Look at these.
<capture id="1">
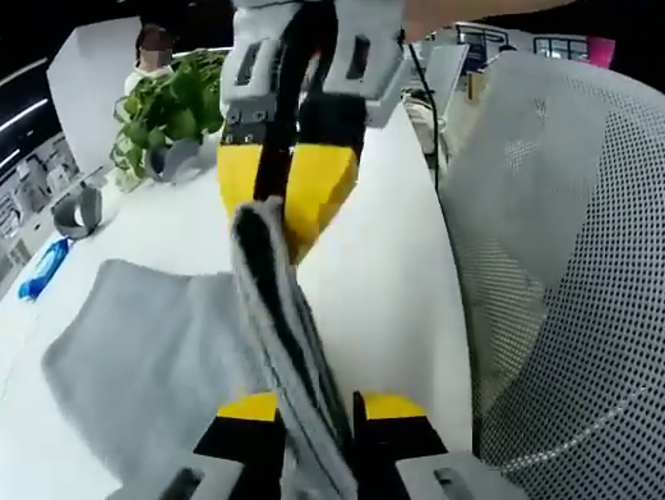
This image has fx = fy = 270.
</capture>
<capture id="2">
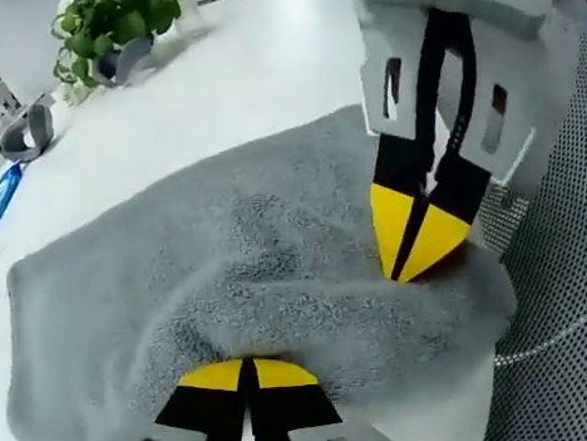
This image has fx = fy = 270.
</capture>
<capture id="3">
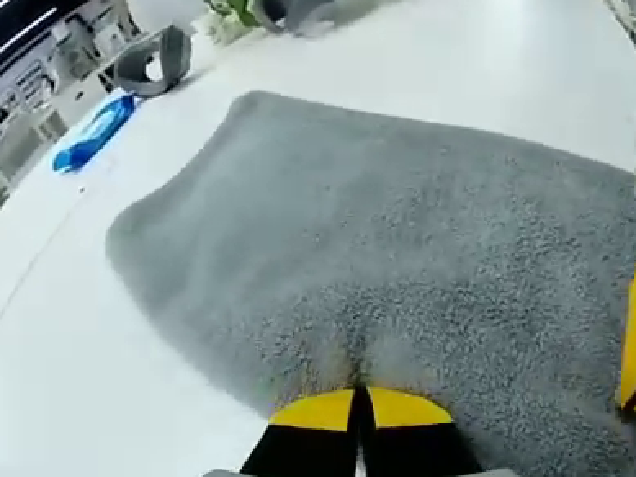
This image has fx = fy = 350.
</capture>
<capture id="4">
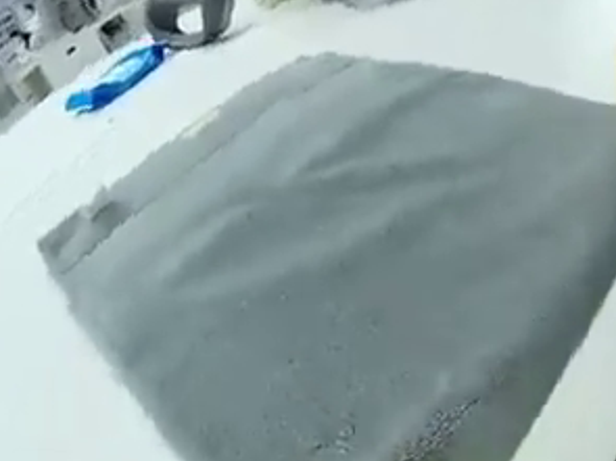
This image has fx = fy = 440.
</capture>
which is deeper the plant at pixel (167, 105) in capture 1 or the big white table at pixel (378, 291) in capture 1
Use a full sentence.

For the plant at pixel (167, 105) in capture 1 versus the big white table at pixel (378, 291) in capture 1, the deeper object is the plant.

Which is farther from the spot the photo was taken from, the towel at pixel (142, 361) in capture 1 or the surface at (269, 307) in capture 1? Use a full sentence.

Comparing how far the towel at pixel (142, 361) in capture 1 and the surface at (269, 307) in capture 1 are from the camera, the farther is the towel at pixel (142, 361) in capture 1.

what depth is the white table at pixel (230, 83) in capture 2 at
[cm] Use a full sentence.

The white table at pixel (230, 83) in capture 2 is at a depth of 29.6 centimeters.

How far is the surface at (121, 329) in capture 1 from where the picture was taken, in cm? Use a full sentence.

The z-distance from the camera to the surface at (121, 329) in capture 1 is 20.0 centimeters.

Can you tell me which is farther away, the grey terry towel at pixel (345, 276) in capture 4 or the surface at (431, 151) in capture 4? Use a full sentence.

Between the surface at (431, 151) in capture 4 and the grey terry towel at pixel (345, 276) in capture 4, the one that lies farther from the camera is the surface at (431, 151) in capture 4.

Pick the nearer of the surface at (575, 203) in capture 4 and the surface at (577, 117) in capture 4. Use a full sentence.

Of the surface at (575, 203) in capture 4 and the surface at (577, 117) in capture 4, the shallower in depth is the surface at (575, 203) in capture 4.

